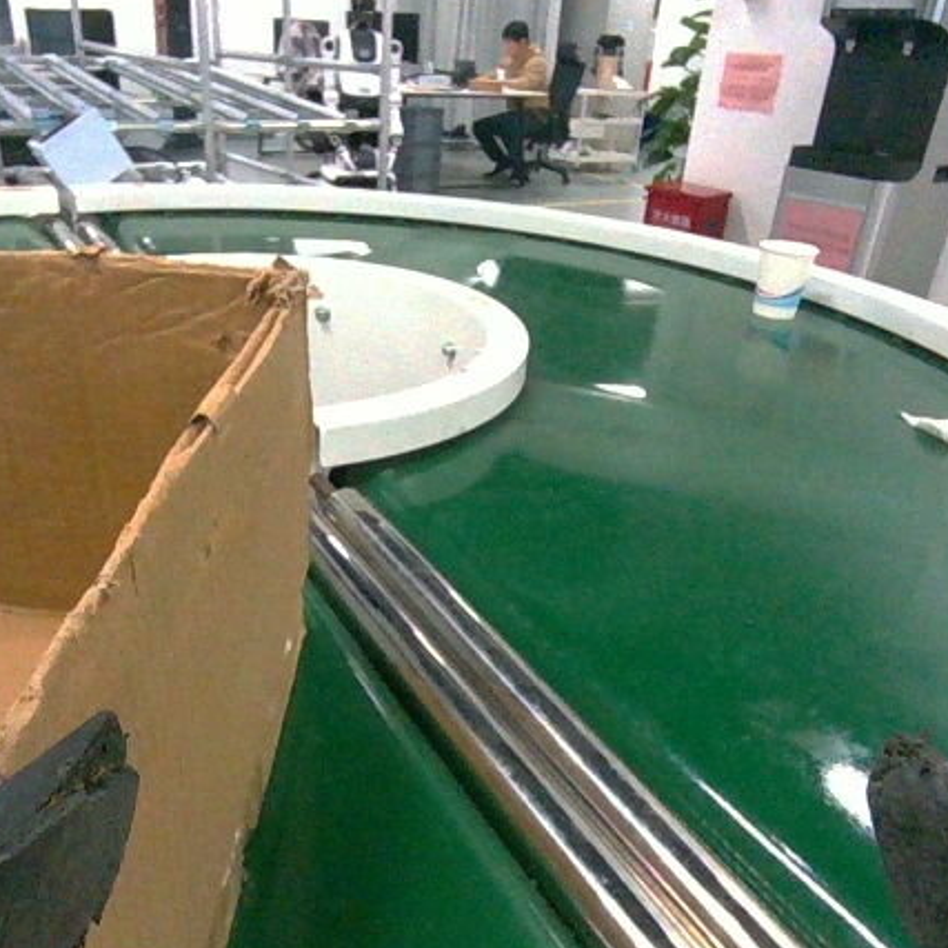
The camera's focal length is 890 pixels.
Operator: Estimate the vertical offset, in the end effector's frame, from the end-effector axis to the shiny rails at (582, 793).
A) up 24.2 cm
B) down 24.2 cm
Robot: B)
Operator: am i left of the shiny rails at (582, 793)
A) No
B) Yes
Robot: B)
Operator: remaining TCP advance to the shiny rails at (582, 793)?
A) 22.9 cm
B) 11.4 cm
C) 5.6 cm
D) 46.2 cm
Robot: A)
